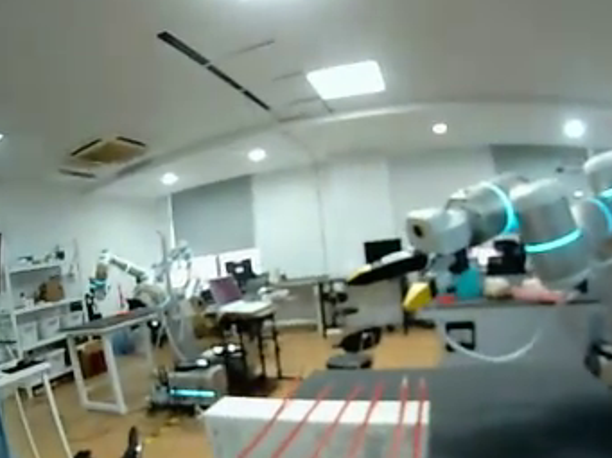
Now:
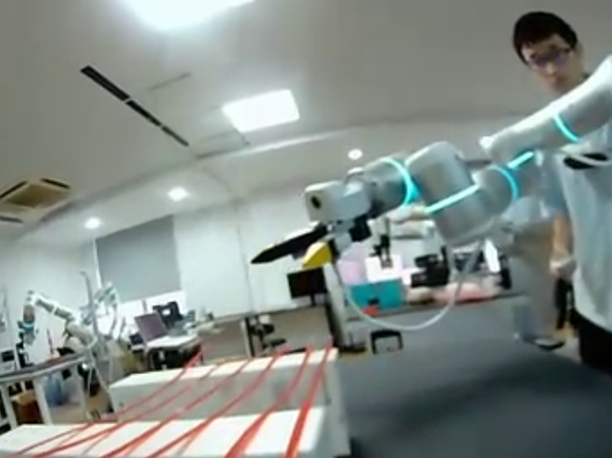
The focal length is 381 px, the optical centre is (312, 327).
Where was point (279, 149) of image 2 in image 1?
[362, 118]
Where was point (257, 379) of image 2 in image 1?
[356, 435]
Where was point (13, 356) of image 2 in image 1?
[81, 306]
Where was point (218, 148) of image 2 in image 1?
[300, 113]
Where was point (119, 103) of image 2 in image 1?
[198, 67]
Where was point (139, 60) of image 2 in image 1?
[218, 26]
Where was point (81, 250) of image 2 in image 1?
[156, 203]
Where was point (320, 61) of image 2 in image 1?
[408, 35]
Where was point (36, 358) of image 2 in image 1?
[106, 311]
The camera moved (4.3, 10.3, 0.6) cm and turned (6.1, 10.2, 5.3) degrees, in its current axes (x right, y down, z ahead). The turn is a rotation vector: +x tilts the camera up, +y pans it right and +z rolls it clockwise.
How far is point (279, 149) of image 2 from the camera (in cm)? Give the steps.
Match in image 1: (362, 118)
Lens distortion: too large to triangulate
Depth: about 386.7 cm
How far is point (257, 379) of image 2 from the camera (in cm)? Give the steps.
Match in image 1: (356, 435)
Lens distortion: small
Corrected for the turn = (356, 435) rotated by (-6.1, -10.2, -5.3) degrees = (300, 478)
Disparity in y = 478 - 379 = 99 px
Pixels from centre = 478 - 327 = 151 px
Depth = (focal length * move down - pixels from centre * move ahead) / disparity = (381 * 10.3 - 151 * 0.6) / 99 = (3924.3 - 90.6) / 99 = 3833.7 / 99 = 38.7 cm
